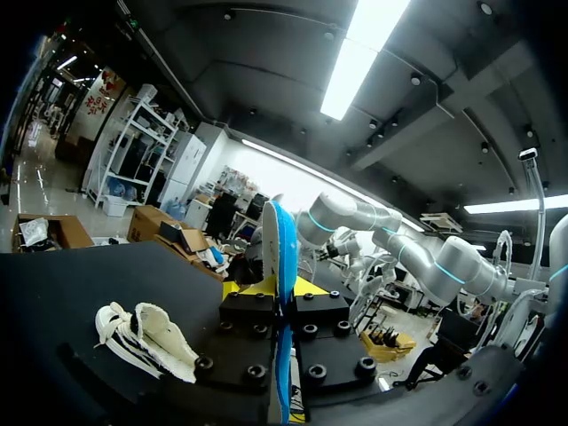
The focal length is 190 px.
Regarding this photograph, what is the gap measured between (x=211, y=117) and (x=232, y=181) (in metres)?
1.932

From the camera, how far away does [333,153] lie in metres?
4.603

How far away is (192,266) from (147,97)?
9.718 ft

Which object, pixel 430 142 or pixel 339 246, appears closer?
pixel 339 246

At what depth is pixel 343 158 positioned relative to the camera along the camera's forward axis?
459.7 centimetres

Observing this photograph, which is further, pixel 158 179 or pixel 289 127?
pixel 289 127

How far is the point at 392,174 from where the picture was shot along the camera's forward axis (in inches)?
175.20

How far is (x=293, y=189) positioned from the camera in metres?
5.007

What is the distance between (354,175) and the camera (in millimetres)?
4573

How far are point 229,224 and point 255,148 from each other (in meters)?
2.513

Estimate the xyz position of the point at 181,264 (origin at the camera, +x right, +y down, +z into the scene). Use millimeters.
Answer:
(-429, 233, 663)

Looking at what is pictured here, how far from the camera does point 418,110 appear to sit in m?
1.814

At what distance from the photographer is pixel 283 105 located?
12.503 feet

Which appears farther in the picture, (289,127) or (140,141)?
(289,127)

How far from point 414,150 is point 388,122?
3.072ft

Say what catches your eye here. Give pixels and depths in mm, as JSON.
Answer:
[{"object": "insole", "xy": [282, 244], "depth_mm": 98}]

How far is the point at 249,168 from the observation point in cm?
507.0

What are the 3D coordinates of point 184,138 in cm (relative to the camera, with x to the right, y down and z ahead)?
(-224.3, -155.3, 350.2)
